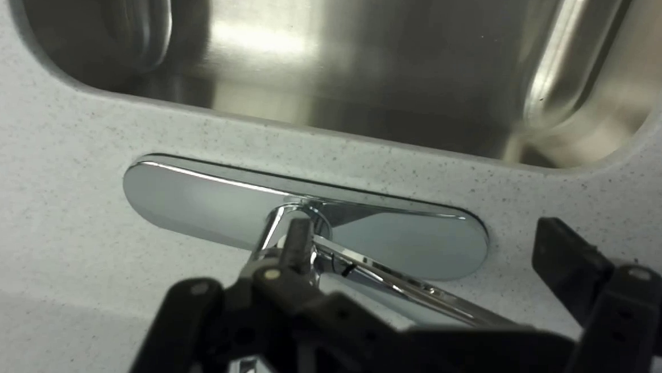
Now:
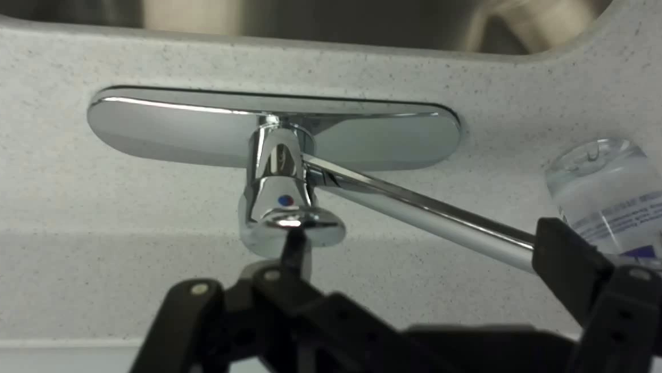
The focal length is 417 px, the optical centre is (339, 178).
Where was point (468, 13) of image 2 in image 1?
[503, 140]
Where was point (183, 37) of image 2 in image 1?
[224, 115]
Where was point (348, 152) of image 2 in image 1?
[366, 250]
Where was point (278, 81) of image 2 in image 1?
[303, 165]
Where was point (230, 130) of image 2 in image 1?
[251, 208]
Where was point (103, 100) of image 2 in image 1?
[141, 163]
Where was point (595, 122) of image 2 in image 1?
[644, 254]
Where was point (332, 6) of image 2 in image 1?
[371, 121]
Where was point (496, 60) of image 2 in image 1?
[524, 168]
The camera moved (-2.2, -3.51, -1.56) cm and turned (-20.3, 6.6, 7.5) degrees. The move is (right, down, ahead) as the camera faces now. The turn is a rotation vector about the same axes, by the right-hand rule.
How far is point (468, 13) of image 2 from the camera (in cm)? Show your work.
Match in image 1: (503, 140)
Lens distortion: small
Without the rotation = (503, 140) rotated by (20.3, -6.6, -7.5) degrees = (447, -36)
Disparity in y = -36 - 13 = -49 px
Pixels from centre = -36 - 178 = -214 px
Depth = (focal length × move down - pixels from centre × move ahead) / disparity = (417 × (-3.51) - (-214) × (-1.56)) / (-49) = (-1463.67 - 333.84) / (-49) = -1797.51 / (-49) = 36.7 cm
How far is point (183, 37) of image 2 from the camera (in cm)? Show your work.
Match in image 1: (224, 115)
Lens distortion: small
Without the rotation = (224, 115) rotated by (20.3, -6.6, -7.5) degrees = (132, -36)
Disparity in y = -36 - 37 = -73 px
Pixels from centre = -36 - 178 = -214 px
Depth = (focal length × move down - pixels from centre × move ahead) / disparity = (417 × (-3.51) - (-214) × (-1.56)) / (-73) = (-1463.67 - 333.84) / (-73) = -1797.51 / (-73) = 24.6 cm
